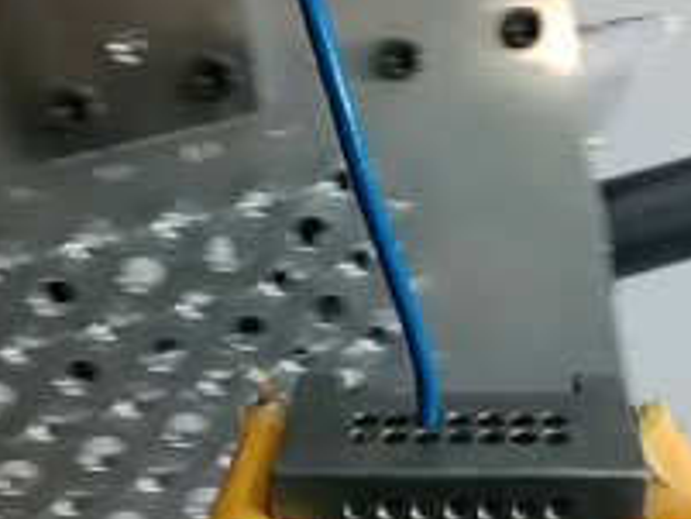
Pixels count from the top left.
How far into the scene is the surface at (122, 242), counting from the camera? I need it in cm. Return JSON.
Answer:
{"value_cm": 24.5}
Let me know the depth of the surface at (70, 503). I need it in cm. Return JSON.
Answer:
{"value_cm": 25.8}
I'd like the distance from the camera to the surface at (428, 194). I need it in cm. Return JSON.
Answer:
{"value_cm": 25.1}
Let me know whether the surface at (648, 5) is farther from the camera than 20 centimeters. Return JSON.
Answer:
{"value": true}
